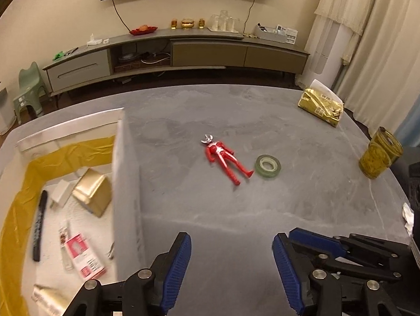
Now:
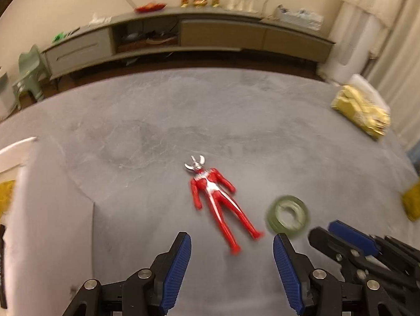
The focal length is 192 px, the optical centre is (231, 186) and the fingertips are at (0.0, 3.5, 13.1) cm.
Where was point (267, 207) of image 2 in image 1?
[254, 161]
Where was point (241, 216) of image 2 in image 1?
[239, 165]
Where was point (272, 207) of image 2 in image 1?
[257, 161]
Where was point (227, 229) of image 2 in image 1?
[231, 172]
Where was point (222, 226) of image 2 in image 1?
[227, 170]
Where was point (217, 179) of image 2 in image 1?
[222, 147]
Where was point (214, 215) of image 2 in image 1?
[222, 164]
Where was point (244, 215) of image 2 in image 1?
[240, 163]
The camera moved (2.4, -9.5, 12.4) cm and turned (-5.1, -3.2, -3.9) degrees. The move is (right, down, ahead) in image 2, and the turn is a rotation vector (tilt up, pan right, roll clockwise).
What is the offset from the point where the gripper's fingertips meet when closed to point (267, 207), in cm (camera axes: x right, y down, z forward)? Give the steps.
Same point in image 1: (254, 161)
Lens distortion: small
With the camera's turn undone = (254, 161) rotated by (5.1, 3.2, 3.9) degrees = (268, 145)
Parallax in y = 145 - 207 = -62 px
Pixels from centre = 145 - 186 = -41 px
Depth = (focal length * move down - pixels from centre * move ahead) / parallax = (192 * (-9.5) - (-41) * 12.4) / (-62) = (-1824 - (-508.4)) / (-62) = -1315.6 / (-62) = 21.2 cm
Right of the camera = (x - centre x) * depth / focal length = (267 - 231) * 21.2 / 192 = 4.0 cm
Down from the camera = (y - centre y) * depth / focal length = (207 - 186) * 21.2 / 192 = 2.3 cm
From the fingertips = (right, down, depth) - fingertips = (4.0, 2.3, 21.2) - (0.0, 3.5, 13.1) = (4.0, -1.2, 8.1) cm
Between the fingers? no
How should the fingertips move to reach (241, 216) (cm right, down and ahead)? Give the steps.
Same point in image 1: (239, 165)
Lens distortion: small
With the camera's turn undone = (239, 165) rotated by (5.1, 3.2, 3.9) degrees = (252, 148)
Parallax in y = 148 - 216 = -68 px
Pixels from centre = 148 - 186 = -38 px
Depth = (focal length * move down - pixels from centre * move ahead) / parallax = (192 * (-9.5) - (-38) * 12.4) / (-68) = (-1824 - (-471.2)) / (-68) = -1352.8 / (-68) = 19.9 cm
Right of the camera = (x - centre x) * depth / focal length = (241 - 231) * 19.9 / 192 = 1.0 cm
Down from the camera = (y - centre y) * depth / focal length = (216 - 186) * 19.9 / 192 = 3.1 cm
From the fingertips = (right, down, depth) - fingertips = (1.0, 3.1, 19.9) - (0.0, 3.5, 13.1) = (1.0, -0.4, 6.8) cm
Between the fingers? no
